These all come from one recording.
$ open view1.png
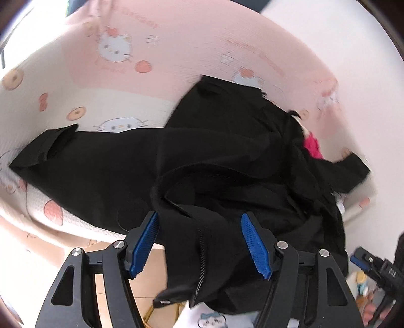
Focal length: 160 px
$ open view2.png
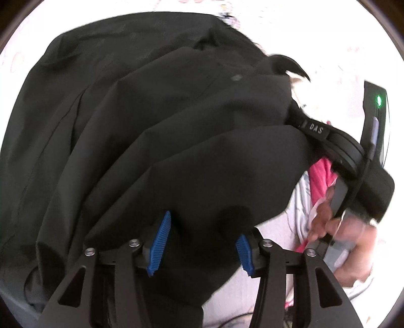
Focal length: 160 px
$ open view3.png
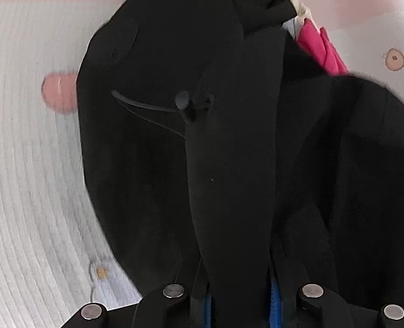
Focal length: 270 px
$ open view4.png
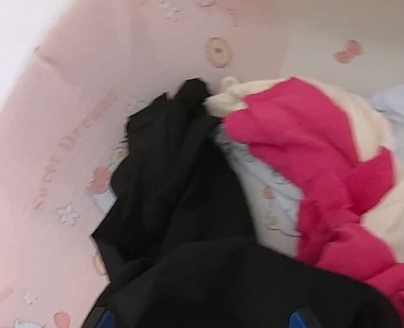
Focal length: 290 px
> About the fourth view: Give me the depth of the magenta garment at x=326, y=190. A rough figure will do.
0.28 m
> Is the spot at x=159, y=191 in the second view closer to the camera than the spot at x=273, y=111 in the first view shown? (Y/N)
Y
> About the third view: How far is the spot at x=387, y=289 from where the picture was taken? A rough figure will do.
0.11 m
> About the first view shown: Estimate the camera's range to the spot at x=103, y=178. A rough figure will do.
0.24 m
